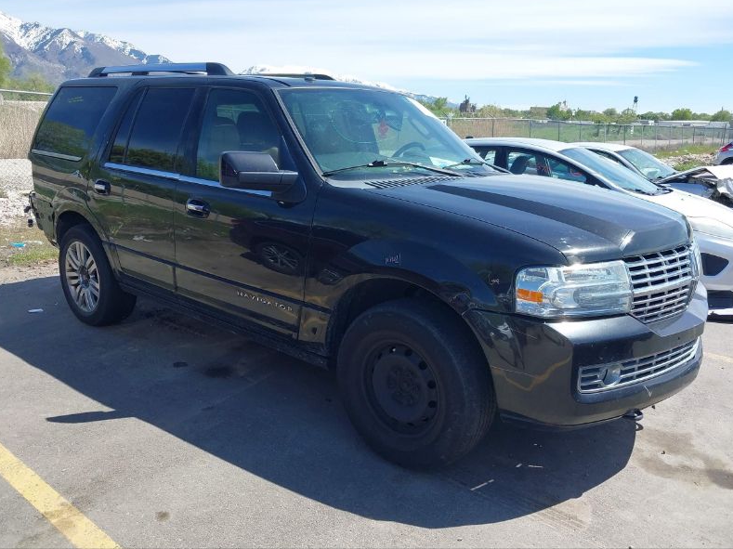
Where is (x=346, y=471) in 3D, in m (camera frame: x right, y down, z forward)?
(-0.10, 1.04, 3.72)

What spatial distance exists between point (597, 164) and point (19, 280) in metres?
6.56

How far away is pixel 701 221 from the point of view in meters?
7.21

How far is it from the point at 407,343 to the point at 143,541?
1.50 meters

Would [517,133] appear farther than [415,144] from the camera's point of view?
Yes

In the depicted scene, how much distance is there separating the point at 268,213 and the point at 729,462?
9.77ft

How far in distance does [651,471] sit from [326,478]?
176 centimetres

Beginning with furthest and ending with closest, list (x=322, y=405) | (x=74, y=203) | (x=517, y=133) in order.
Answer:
1. (x=517, y=133)
2. (x=74, y=203)
3. (x=322, y=405)

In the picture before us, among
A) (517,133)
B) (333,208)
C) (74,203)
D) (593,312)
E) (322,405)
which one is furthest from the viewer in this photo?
(517,133)

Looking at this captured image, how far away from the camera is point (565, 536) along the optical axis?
3.19 m

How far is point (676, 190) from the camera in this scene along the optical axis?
26.7ft

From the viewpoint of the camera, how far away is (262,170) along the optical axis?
3.86 metres

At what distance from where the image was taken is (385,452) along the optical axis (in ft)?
12.4

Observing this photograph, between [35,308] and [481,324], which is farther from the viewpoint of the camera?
[35,308]

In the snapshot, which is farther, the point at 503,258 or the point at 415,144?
the point at 415,144

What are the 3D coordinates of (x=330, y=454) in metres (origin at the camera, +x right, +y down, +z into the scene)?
(-0.20, 0.99, 3.89)

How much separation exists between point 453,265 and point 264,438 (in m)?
1.59

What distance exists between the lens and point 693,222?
282 inches

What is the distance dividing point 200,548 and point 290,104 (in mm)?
2583

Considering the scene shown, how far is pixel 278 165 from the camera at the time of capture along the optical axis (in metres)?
4.13

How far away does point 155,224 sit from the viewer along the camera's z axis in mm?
4948

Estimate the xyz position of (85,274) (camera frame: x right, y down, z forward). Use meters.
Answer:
(-2.36, 0.00, 5.94)

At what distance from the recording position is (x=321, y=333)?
4.03m
